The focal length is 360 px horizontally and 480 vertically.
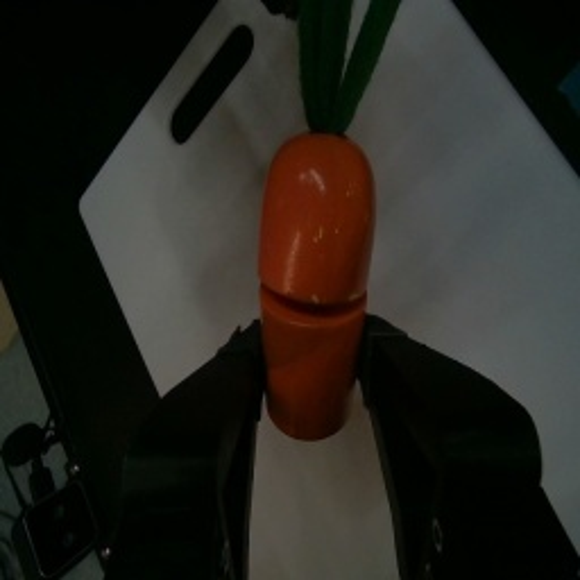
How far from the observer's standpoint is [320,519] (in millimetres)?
229

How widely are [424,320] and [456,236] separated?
4.1 cm

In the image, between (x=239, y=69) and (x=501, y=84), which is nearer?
(x=501, y=84)

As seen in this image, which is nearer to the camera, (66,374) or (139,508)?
(139,508)

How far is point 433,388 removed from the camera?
85 mm

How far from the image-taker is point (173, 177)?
11.12 inches

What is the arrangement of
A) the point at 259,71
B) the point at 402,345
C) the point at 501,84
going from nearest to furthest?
the point at 402,345
the point at 501,84
the point at 259,71

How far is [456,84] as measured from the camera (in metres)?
0.208

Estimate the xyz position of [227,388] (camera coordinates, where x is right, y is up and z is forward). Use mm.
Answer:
(-16, -19, 91)

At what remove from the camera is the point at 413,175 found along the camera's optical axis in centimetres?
21.5

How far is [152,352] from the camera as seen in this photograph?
0.281 m

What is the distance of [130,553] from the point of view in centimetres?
6.5

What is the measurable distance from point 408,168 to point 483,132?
43 mm

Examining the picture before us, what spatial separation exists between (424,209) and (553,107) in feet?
0.253

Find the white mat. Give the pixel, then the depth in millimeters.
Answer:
[159,182], 287 millimeters

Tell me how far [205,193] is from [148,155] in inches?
2.48

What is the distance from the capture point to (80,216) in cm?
31.7

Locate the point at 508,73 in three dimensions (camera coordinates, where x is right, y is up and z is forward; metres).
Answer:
(0.123, 0.091, 0.200)
